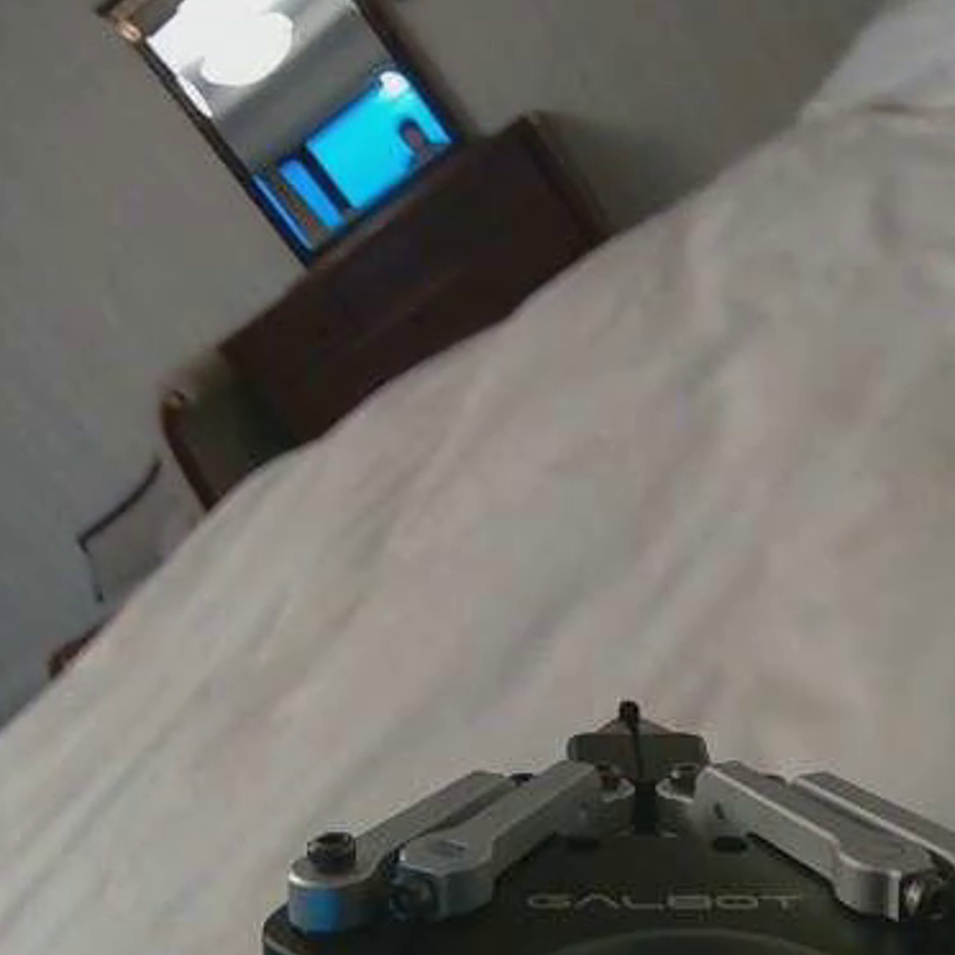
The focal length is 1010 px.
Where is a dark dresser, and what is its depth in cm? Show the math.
Position in the image: (500, 216)
Edges: (262, 402), (567, 164)
Span in the image = √((567 - 262)² + (402 - 164)²) = 387 px
Actual span ≈ 116.7 cm
Distance from the camera = focal length × actual span / span in the image = 1010 × 116.7 / 387 = 304.6 cm
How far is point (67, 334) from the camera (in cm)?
353.7
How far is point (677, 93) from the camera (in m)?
3.153
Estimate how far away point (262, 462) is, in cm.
319.5
